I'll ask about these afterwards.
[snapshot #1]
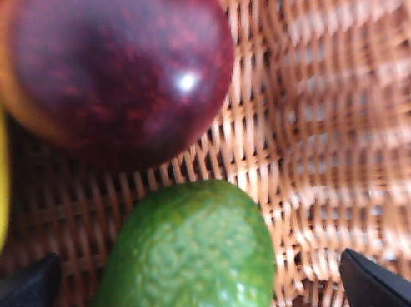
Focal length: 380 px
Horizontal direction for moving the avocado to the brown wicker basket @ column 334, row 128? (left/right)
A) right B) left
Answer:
A
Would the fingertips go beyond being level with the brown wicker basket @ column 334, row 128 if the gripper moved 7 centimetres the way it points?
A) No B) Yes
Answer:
B
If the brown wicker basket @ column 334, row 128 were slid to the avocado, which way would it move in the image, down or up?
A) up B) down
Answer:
B
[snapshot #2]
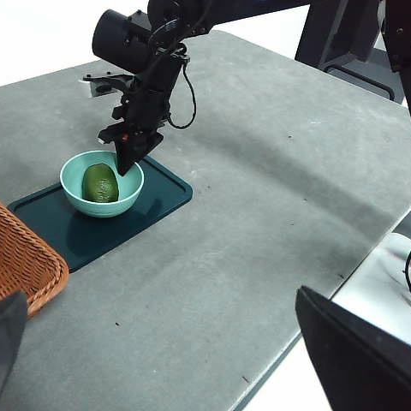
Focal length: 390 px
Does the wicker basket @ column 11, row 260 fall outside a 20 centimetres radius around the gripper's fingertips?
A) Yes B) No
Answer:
A
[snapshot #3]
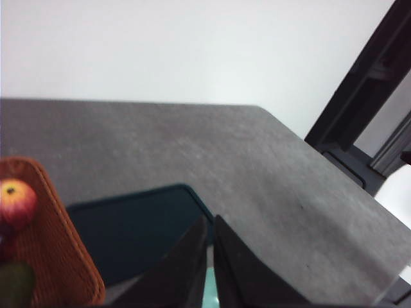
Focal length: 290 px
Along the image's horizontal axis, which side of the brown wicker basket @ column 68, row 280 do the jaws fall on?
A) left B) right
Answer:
B
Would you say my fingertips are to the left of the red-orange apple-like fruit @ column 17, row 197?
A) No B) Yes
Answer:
A
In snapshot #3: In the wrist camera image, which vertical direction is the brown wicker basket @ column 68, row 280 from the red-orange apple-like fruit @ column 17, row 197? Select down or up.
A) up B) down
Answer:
B
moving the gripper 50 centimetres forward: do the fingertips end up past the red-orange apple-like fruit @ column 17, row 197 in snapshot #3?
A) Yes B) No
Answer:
A
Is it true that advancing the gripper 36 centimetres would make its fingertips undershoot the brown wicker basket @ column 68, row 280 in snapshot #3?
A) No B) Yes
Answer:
A
